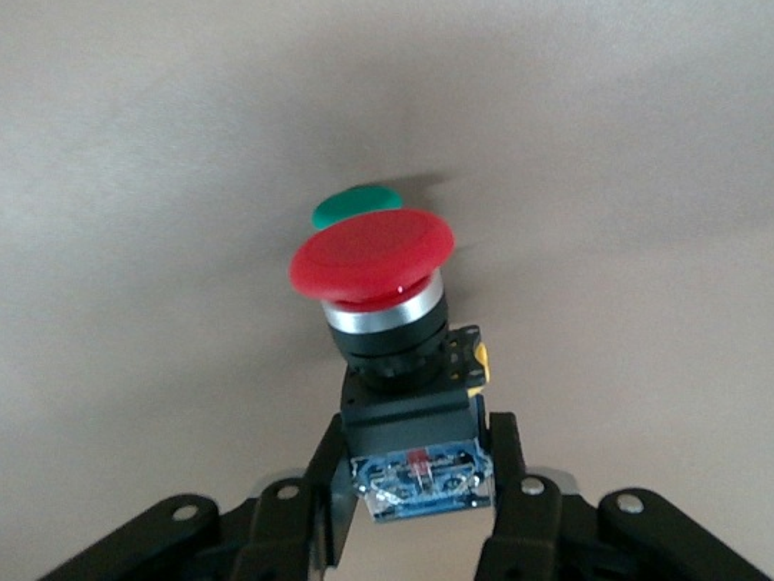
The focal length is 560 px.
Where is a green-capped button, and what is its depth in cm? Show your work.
Location: (365, 198)
Endpoints: (312, 215), (394, 192)
Size in the image = sqrt((394 - 312)^2 + (215 - 192)^2) = 85 px
Actual size: about 3.7 cm
Distance from the camera = focal length * actual size / size in the image = 560 * 3.7 / 85 = 24.4 cm
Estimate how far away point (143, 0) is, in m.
0.23
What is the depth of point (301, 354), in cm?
28.9
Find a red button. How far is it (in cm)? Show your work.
Location: (368, 258)
Endpoints: (293, 283), (453, 239)
Size in the image = sqrt((453 - 293)^2 + (283 - 239)^2) = 166 px
Actual size: about 4.0 cm
Distance from the camera = focal length * actual size / size in the image = 560 * 4.0 / 166 = 13.5 cm
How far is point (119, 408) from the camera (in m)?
0.31
